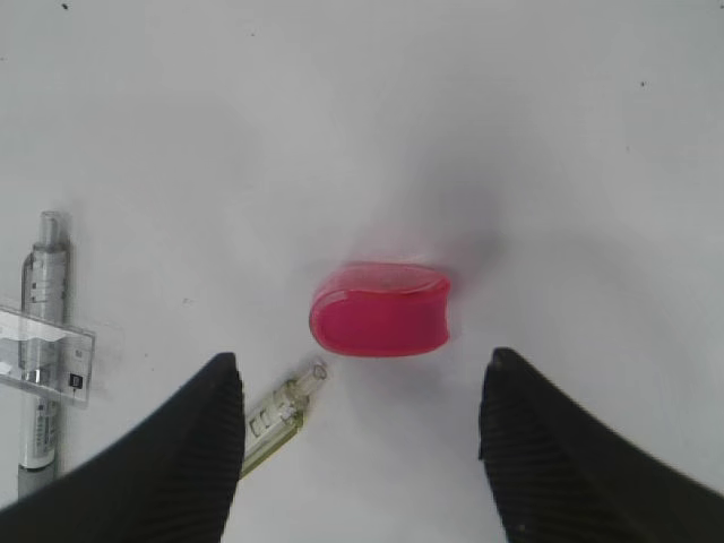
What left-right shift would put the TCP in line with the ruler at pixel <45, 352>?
Left by 10.8cm
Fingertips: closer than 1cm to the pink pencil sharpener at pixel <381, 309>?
No
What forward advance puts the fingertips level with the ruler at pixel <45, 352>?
Roughly 6.6cm
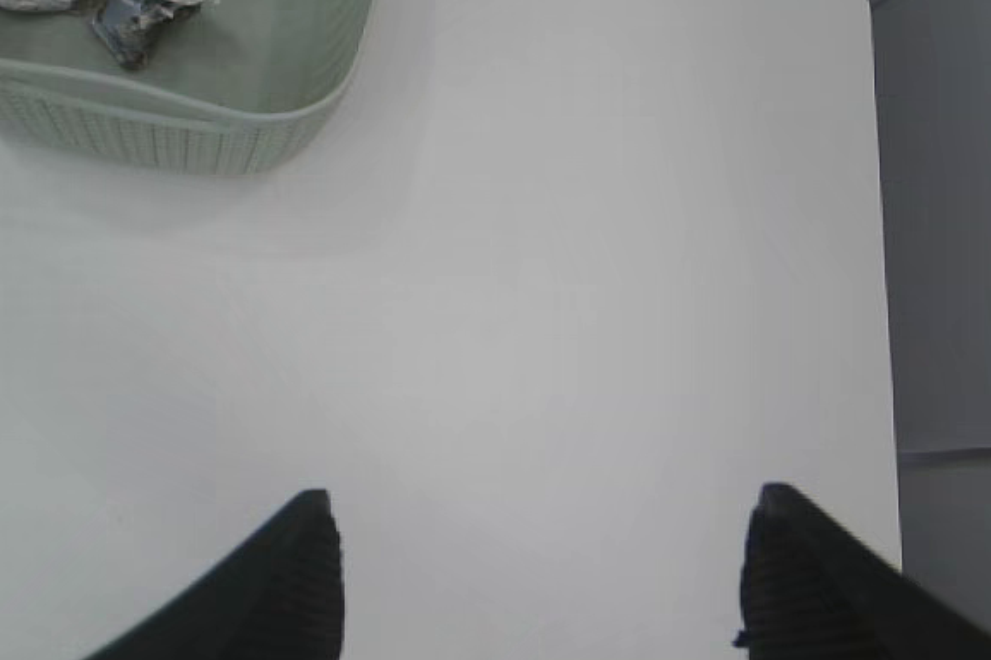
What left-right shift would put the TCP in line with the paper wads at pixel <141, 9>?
Left by 15.0cm
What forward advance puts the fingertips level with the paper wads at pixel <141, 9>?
Roughly 25.6cm
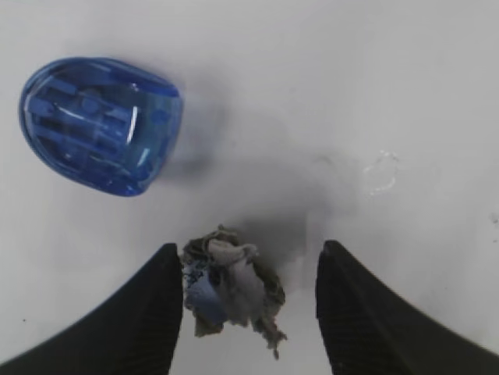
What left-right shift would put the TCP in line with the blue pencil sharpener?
Left by 4.2cm
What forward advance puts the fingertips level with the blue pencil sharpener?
Roughly 0.8cm
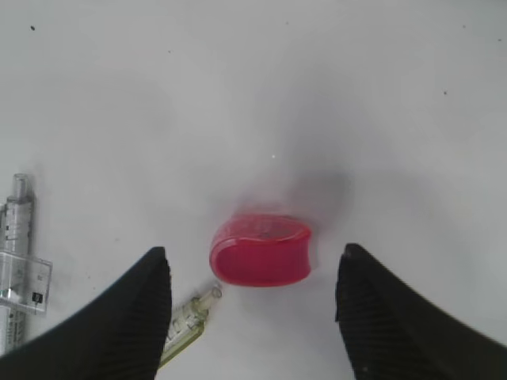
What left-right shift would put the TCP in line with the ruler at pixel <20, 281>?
Left by 11.0cm
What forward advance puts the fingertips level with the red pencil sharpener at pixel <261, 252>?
Roughly 2.0cm
